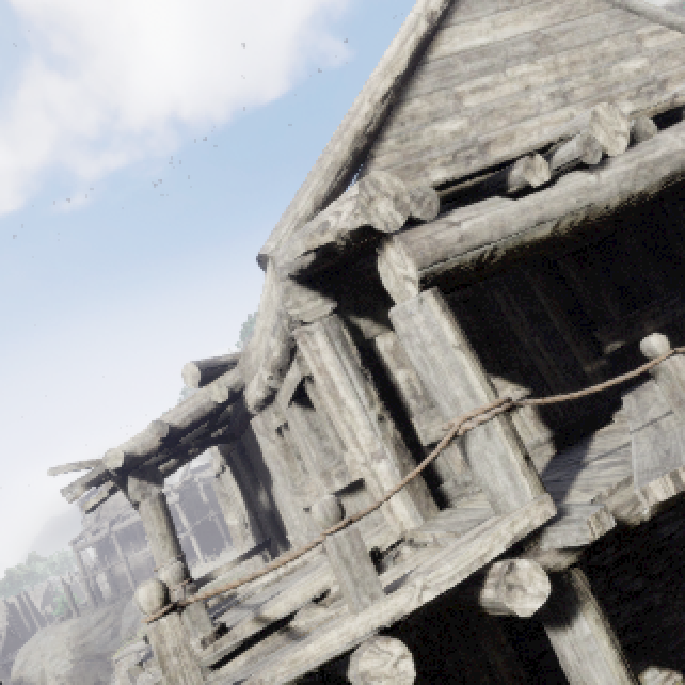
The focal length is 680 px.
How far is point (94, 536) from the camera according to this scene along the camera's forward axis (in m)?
48.2

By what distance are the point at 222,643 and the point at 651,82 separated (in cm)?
887

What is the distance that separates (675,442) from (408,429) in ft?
9.40

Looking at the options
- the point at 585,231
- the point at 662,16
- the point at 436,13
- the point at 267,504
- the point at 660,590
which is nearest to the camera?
the point at 585,231

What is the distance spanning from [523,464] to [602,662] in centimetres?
135

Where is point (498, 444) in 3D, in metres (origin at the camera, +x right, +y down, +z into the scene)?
(1.06, 0.70, 4.49)

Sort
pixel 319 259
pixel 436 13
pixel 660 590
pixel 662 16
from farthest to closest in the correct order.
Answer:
pixel 662 16 → pixel 436 13 → pixel 660 590 → pixel 319 259

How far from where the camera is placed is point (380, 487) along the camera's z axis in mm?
6287

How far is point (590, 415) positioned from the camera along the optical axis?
719cm

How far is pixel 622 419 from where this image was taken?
270 inches

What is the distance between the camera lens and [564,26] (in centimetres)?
937

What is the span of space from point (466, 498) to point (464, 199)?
9.28 feet

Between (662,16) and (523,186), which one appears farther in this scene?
(662,16)

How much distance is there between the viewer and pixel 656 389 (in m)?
6.51

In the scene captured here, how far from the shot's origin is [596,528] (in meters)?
3.97

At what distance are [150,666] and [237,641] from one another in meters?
1.81

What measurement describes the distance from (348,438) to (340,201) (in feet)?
7.49

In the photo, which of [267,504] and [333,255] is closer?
[333,255]

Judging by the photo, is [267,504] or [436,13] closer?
[436,13]

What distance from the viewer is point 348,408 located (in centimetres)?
649

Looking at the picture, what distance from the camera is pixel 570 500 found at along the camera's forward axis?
4616mm

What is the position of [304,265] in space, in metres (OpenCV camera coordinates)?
(-0.33, -0.66, 6.39)

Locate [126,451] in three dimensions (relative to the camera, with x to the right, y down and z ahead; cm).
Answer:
(-329, 173, 1060)
